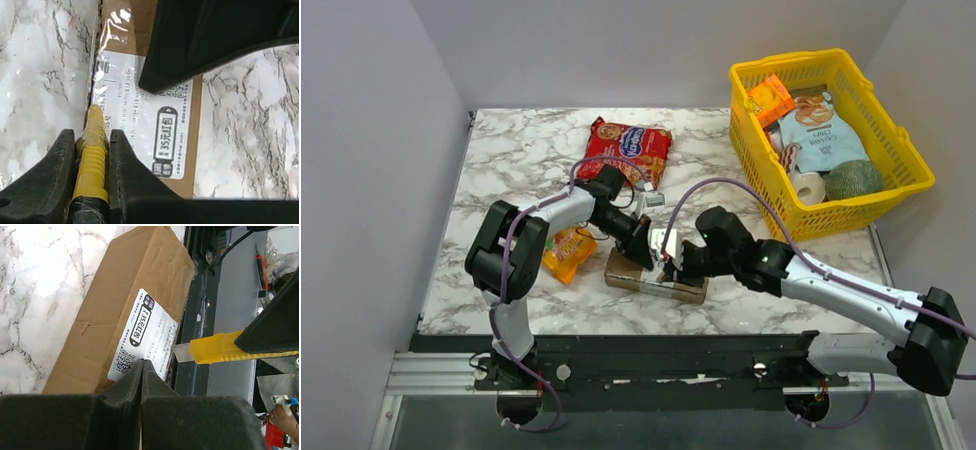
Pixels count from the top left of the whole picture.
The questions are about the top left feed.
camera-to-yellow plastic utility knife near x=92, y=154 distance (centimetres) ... 11.4
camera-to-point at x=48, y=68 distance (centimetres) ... 27.4
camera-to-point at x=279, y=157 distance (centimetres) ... 32.1
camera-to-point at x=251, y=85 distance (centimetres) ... 31.6
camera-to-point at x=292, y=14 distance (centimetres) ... 15.7
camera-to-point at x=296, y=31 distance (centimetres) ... 15.9
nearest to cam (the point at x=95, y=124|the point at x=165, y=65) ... point at x=95, y=124
